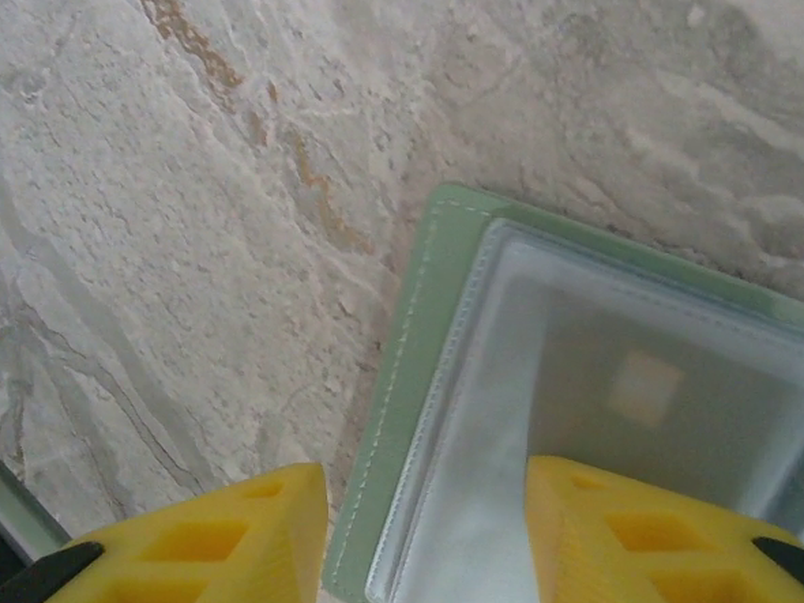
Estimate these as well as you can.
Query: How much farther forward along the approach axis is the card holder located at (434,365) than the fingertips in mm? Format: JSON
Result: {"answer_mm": 22}
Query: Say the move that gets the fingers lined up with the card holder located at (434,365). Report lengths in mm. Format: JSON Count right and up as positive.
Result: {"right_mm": 2, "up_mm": 10}
